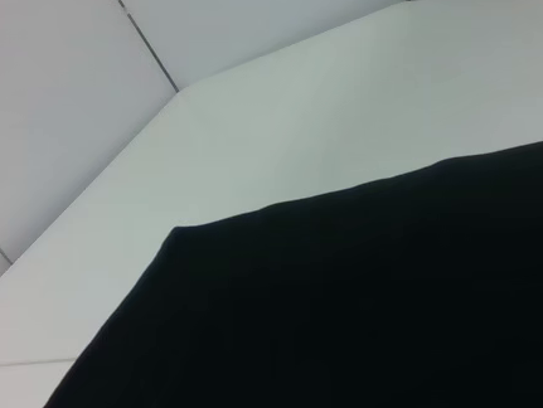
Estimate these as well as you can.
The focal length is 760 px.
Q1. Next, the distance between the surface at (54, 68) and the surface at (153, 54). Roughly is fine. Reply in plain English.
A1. I'd say 17 cm.

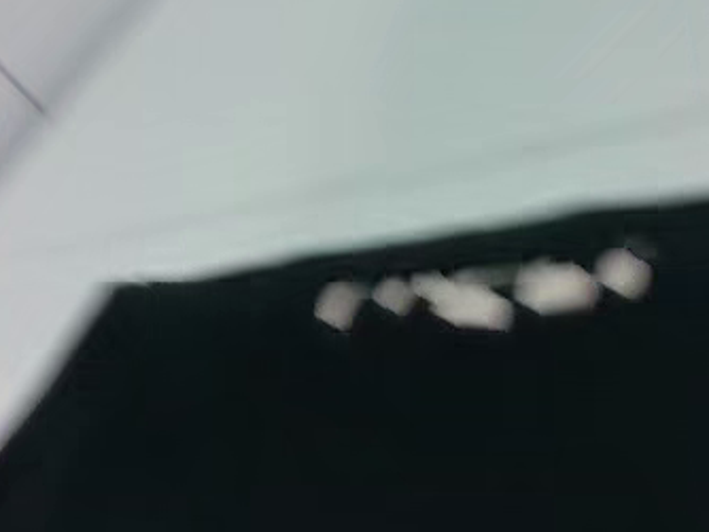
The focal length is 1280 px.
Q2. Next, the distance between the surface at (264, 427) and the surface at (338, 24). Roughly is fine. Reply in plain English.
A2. I'd say 35 cm.

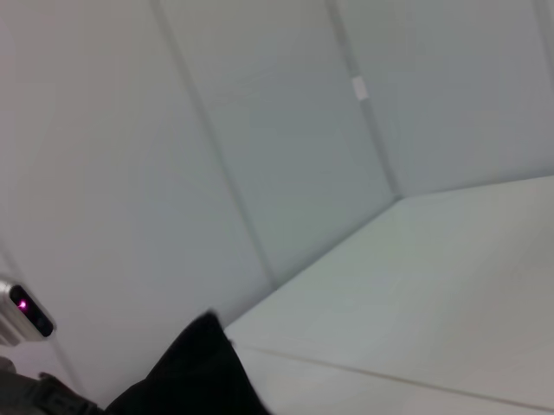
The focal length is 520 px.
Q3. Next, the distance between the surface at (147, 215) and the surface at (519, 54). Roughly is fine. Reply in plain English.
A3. I'd say 69 cm.

